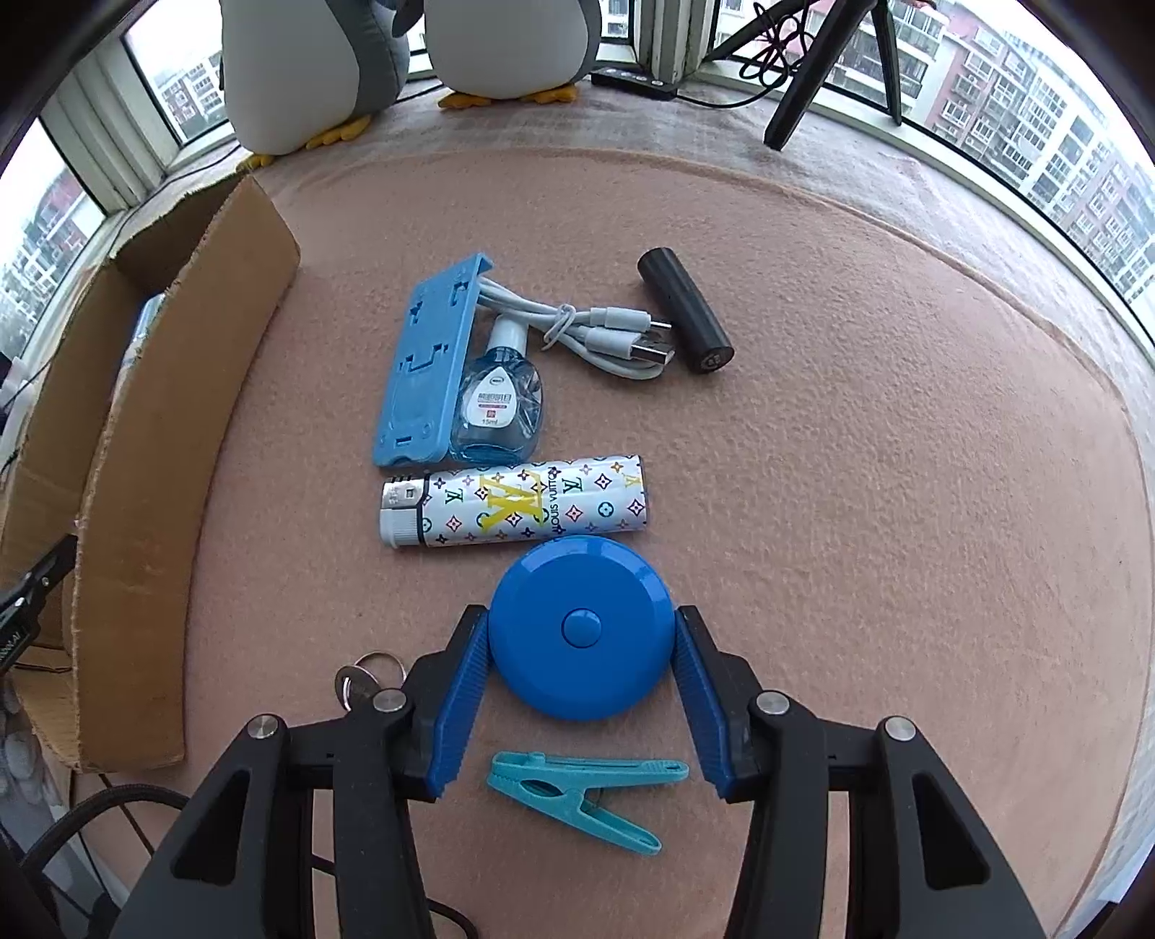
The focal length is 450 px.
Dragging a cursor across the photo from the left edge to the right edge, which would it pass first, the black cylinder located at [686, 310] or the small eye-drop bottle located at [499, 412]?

the small eye-drop bottle

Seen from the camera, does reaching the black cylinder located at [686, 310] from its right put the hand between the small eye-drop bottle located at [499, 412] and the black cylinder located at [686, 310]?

no

